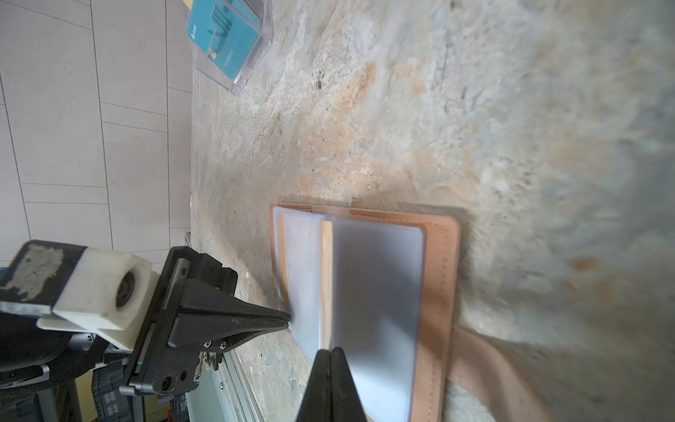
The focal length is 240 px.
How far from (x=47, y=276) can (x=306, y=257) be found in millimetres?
128

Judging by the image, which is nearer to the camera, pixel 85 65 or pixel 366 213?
pixel 366 213

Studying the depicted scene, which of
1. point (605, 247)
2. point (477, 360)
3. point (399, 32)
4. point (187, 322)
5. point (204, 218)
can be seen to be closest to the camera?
point (605, 247)

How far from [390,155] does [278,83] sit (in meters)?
0.14

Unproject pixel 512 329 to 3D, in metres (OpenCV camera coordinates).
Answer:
(0.065, 0.033, 0.082)

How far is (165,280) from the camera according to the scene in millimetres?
187

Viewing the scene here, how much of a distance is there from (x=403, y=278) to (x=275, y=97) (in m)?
0.19

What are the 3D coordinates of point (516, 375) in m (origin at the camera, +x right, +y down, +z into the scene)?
(0.065, 0.047, 0.080)

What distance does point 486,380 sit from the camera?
87 mm

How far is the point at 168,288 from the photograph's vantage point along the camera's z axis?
184 mm

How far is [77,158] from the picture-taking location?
0.52 m

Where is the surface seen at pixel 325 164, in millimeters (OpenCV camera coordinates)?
(-1, -40, 161)

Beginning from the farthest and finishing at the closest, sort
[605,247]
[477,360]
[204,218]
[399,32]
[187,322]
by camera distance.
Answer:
[204,218] > [187,322] > [399,32] > [477,360] > [605,247]

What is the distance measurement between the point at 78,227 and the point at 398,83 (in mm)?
763

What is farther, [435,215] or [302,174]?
[302,174]

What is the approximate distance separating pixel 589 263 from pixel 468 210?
0.04m

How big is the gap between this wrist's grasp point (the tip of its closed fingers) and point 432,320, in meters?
0.05

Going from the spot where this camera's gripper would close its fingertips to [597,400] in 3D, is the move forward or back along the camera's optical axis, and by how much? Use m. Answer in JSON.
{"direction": "back", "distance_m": 0.028}

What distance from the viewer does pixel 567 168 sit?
0.229 ft

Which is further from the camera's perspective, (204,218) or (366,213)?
(204,218)

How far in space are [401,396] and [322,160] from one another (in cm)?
13.4

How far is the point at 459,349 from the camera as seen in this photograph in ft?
0.31

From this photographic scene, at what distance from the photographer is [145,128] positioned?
569 millimetres

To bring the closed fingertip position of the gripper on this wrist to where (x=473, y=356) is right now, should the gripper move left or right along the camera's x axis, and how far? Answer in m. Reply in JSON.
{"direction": "right", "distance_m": 0.057}

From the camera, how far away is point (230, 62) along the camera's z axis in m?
0.26

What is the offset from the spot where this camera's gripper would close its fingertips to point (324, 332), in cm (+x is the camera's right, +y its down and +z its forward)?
(0.1, 1.3, 6.0)

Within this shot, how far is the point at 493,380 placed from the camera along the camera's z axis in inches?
3.35
